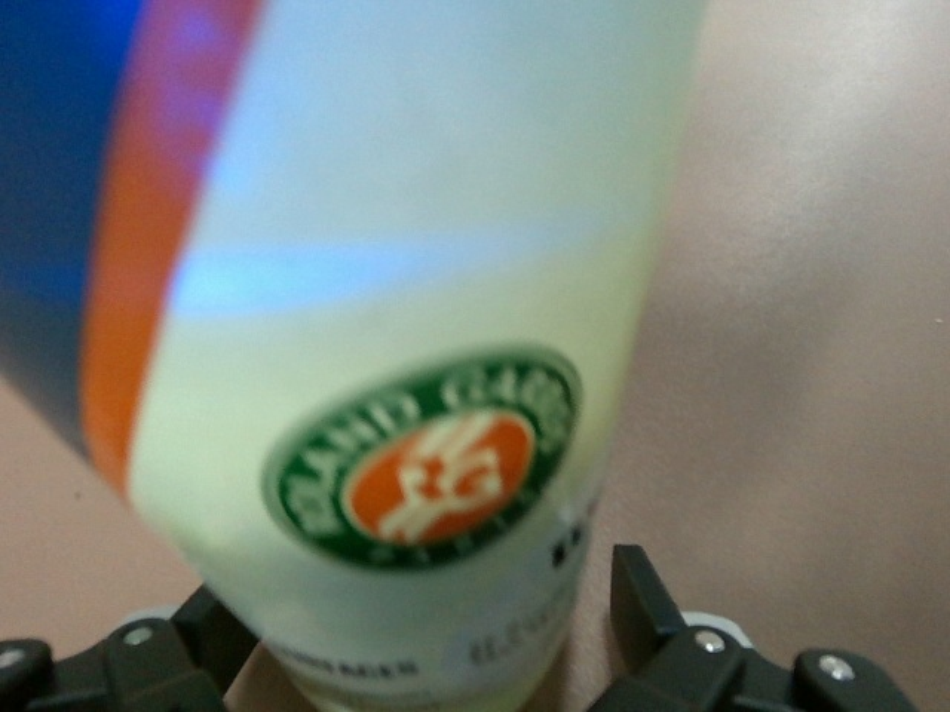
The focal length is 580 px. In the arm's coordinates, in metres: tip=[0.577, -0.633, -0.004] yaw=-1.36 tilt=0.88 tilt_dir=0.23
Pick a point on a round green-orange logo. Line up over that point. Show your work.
Round green-orange logo: at (413, 473)
Where the gripper would land: (443, 579)
Error right in the image ≈ 0.006 m (as if seen from straight overhead; perspective puts the point's pixel left of the landing spot)
Error up in the image ≈ -0.030 m (as if seen from straight overhead; perspective puts the point's pixel above the landing spot)
Image right, in the arm's axes = (cos(yaw), sin(yaw)) = (cos(-1.36), sin(-1.36)) = (0.209, -0.978)
Image up, in the arm's axes = (-sin(yaw), cos(yaw)) = (0.978, 0.209)
Move = error right · image right + error up · image up = 0.006 · (0.209, -0.978) + (-0.030) · (0.978, 0.209) = (-0.028, -0.012) m
Target = tip + move = (0.577, -0.633) + (-0.028, -0.012) = (0.549, -0.645) m
Distance to move = √((-0.028)² + (-0.012)²) = 0.030 m
Already lined up (within 0.02 m)? 0.030 ≥ 0.02, so no
